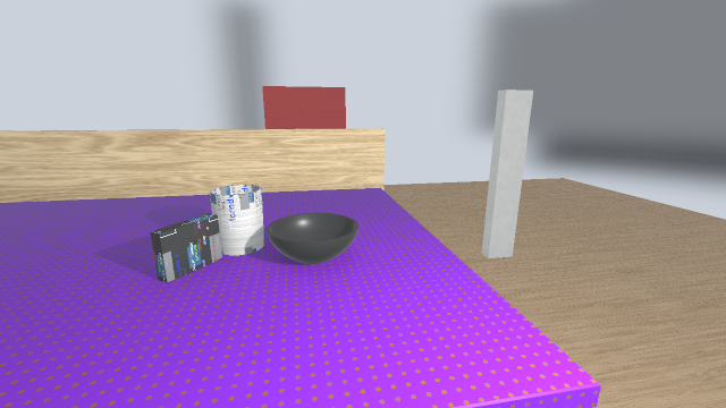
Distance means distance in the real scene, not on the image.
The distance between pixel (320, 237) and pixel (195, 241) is 22.2 cm.
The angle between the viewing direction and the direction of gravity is 75 degrees.
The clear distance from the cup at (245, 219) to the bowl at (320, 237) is 3.1 cm.
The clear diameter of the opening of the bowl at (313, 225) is 15.3 cm.
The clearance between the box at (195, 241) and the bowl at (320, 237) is 8.5 cm.
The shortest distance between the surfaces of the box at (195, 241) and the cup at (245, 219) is 1.1 cm.
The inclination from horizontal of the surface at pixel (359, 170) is 90 degrees.
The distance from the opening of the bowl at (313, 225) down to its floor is 5.8 cm.
